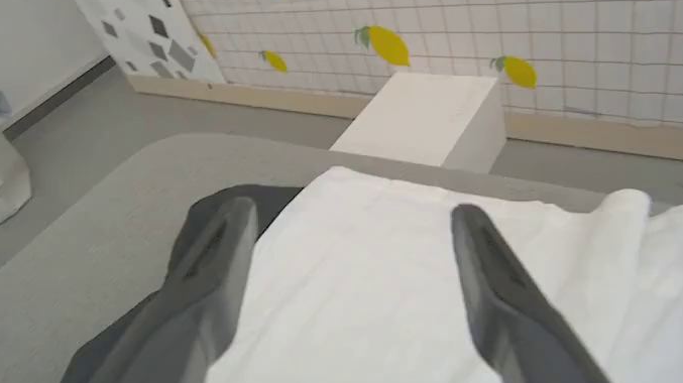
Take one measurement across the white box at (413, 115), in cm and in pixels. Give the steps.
Real size: about 26.5 cm
Edges: (364, 109), (503, 127)
Size in pixels = sqrt((503 - 364)^2 + (127 - 109)^2) = 140 px
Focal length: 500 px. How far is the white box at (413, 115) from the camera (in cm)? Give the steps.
Distance = focal length * real size / size in pixels = 500 * 26.5 / 140 = 94.6 cm
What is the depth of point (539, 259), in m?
0.326
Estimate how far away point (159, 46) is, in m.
1.510
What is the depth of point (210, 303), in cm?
8.5
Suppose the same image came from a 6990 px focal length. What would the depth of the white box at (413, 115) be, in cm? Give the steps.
Distance = focal length * real size / size in pixels = 6990 * 26.5 / 140 = 1323.1 cm
